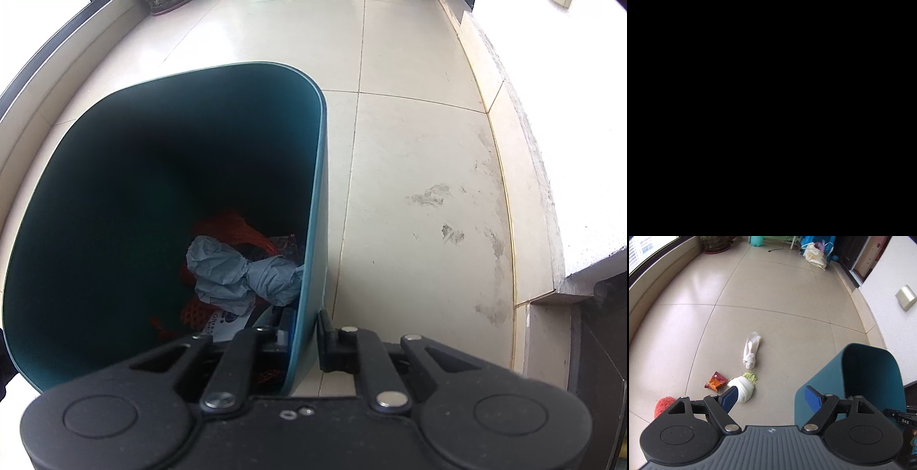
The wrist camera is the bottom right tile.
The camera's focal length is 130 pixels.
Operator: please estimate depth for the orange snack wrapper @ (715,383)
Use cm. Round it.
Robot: Looks like 42 centimetres.
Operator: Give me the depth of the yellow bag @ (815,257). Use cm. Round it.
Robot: That's 93 centimetres.
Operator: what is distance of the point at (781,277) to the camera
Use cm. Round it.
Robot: The depth is 78 centimetres.
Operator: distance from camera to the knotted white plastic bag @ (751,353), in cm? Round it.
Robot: That's 47 centimetres.
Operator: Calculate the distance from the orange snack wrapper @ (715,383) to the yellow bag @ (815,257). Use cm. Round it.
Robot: Close to 123 centimetres.
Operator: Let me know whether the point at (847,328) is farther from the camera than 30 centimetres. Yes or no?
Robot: Yes
